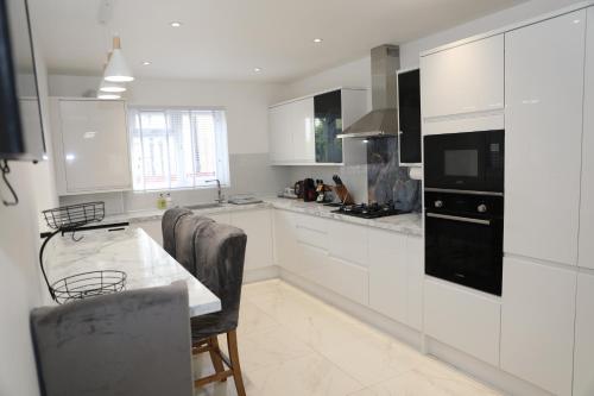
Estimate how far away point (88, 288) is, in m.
1.818
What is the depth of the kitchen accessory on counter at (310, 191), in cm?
473.0
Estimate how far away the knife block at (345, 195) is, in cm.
430.9
